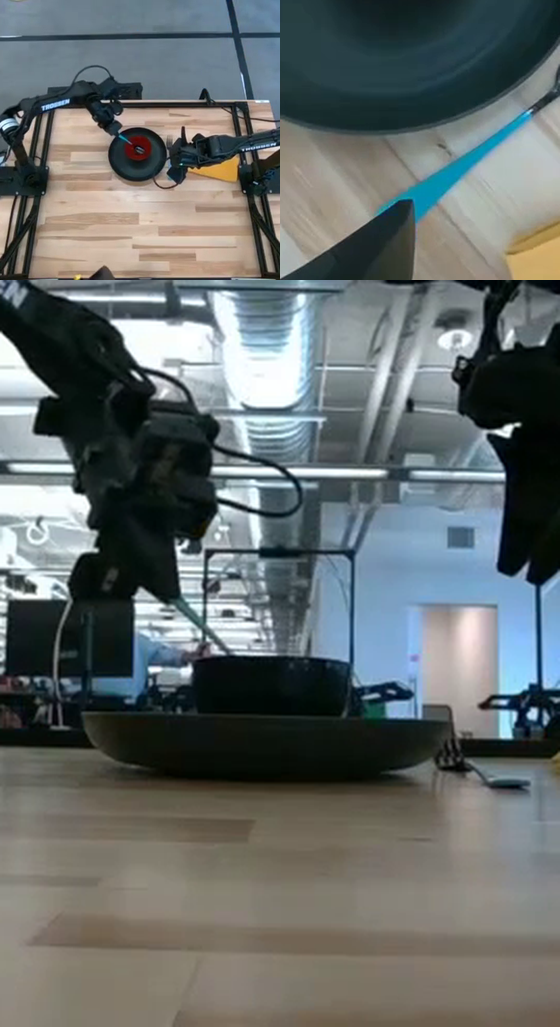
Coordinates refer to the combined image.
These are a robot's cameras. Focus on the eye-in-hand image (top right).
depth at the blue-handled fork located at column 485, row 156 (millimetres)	232
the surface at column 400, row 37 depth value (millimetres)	239
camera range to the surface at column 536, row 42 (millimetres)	226
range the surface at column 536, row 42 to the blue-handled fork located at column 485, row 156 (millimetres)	73
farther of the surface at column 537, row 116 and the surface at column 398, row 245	surface at column 537, row 116
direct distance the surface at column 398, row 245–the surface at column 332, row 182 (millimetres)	158
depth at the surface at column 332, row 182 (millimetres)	235
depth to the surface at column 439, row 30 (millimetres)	239
